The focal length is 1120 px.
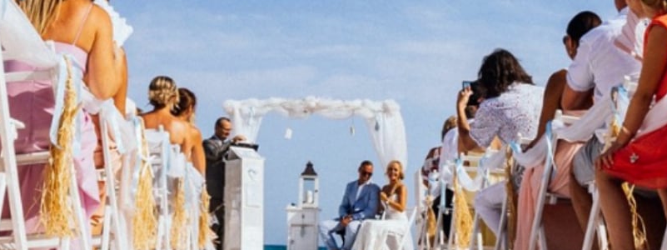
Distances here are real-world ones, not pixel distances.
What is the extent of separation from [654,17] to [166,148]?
5.01 meters

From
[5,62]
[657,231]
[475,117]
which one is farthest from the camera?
[475,117]

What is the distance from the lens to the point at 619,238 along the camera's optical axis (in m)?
4.02

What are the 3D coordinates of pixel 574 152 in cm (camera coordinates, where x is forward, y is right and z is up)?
(469, 102, -12)

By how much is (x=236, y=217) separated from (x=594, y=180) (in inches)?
492

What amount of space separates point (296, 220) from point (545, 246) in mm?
13948

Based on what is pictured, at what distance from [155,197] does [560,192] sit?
406cm

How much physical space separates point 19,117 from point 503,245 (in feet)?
8.47

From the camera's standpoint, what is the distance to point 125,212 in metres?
6.53

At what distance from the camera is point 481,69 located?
7883mm

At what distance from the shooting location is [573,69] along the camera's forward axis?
17.0 feet

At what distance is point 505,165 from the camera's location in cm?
587

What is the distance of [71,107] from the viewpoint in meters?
4.60

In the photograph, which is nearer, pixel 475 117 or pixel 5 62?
pixel 5 62

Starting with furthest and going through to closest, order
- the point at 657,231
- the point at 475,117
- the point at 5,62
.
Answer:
the point at 475,117
the point at 5,62
the point at 657,231

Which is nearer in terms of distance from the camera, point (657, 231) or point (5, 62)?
point (657, 231)

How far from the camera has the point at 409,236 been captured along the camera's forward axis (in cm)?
1469

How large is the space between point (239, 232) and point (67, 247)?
11908 mm

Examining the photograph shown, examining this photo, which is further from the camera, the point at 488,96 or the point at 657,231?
the point at 488,96

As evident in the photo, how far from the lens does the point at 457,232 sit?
891 cm

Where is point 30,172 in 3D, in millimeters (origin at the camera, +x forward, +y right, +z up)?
(5330, -1431, -223)

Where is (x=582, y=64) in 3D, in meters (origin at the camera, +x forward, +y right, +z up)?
(5.03, 1.13, 0.27)

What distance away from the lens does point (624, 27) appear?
472 centimetres
